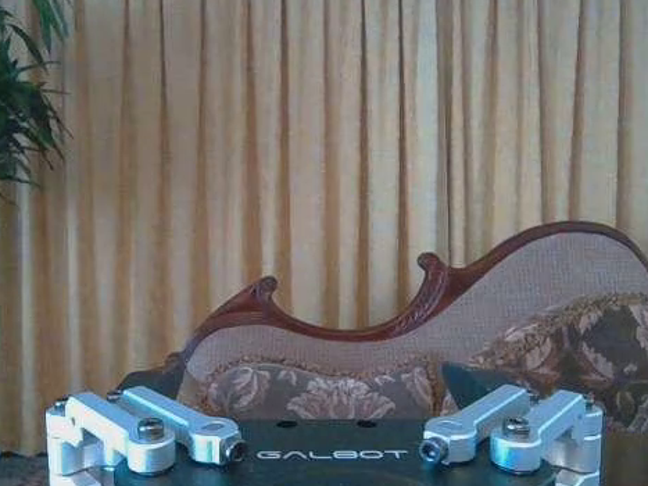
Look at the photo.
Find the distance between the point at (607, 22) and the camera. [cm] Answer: 251.0 cm
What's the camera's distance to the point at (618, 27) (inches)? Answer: 99.1 in
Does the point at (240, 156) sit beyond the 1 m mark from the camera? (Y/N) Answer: Y
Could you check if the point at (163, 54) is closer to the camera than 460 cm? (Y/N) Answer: Y
